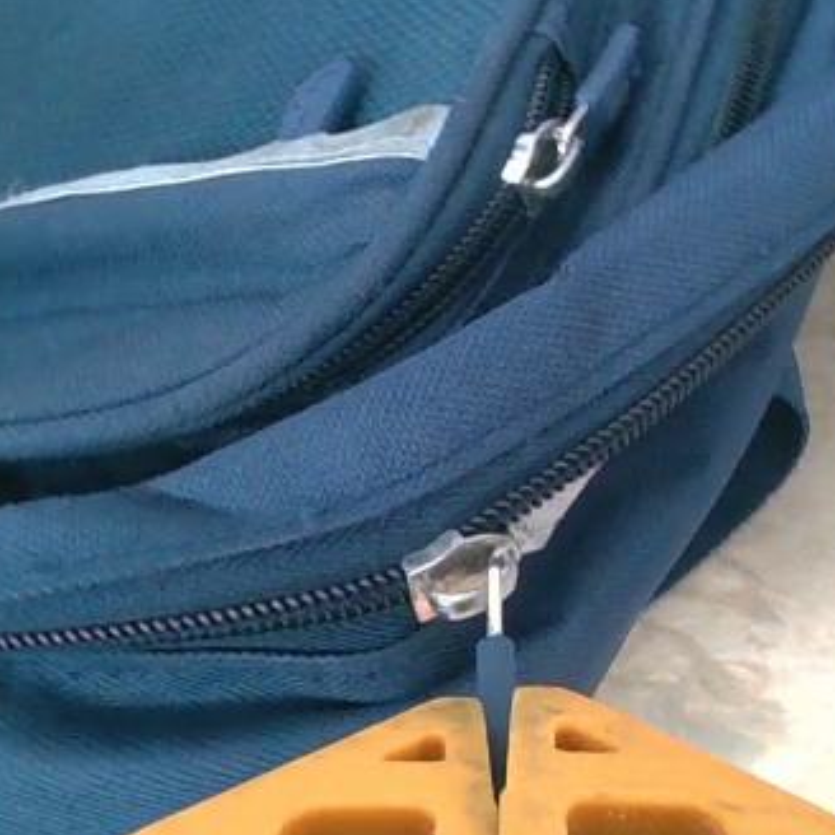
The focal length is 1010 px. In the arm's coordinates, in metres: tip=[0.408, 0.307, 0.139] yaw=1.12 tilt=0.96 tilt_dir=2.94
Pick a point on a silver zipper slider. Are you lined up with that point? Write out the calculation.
Silver zipper slider: at (456, 574)
Where the gripper would land if lowered straight down: (718, 807)
Gap right in the image ~ -0.007 m
Gap up in the image ~ 0.018 m
Image right, in the arm's axes = (cos(yaw), sin(yaw)) = (cos(1.12), sin(1.12)) = (0.436, 0.900)
Image up, in the arm's axes = (-sin(yaw), cos(yaw)) = (-0.900, 0.436)
Move = gap right * image right + gap up * image up = -0.007 * (0.436, 0.900) + 0.018 * (-0.900, 0.436) = (-0.019, 0.002) m
Target = tip + move = (0.408, 0.307) + (-0.019, 0.002) = (0.389, 0.309) m
Distance to move = sqrt((-0.019)**2 + 0.002**2) = 0.019 m
Lined up (within 0.02 m)? 0.019 < 0.02, so yes
